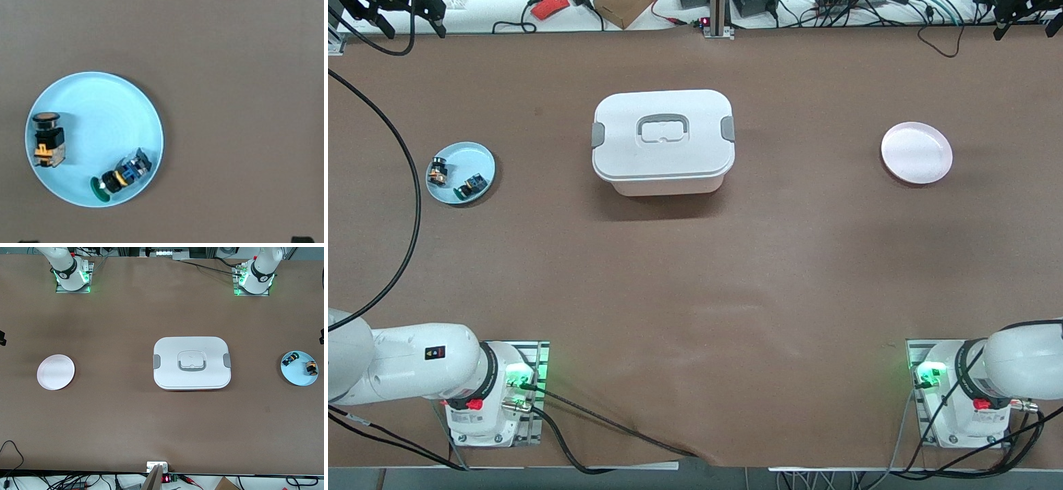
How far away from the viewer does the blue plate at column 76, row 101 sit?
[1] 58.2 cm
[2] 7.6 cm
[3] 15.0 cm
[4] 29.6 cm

1

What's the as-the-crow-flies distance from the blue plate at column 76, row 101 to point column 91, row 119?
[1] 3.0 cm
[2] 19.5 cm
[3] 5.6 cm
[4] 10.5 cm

1

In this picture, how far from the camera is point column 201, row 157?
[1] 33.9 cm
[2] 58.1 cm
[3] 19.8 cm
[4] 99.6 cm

2

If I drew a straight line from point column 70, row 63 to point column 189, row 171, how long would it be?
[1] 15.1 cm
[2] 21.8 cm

2

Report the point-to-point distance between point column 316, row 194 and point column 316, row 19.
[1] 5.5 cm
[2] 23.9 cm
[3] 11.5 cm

2

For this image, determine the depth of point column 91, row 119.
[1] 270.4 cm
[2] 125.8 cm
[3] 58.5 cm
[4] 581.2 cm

3

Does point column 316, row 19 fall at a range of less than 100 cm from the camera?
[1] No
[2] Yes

2

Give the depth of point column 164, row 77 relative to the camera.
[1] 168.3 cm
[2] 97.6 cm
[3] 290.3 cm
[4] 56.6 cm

4

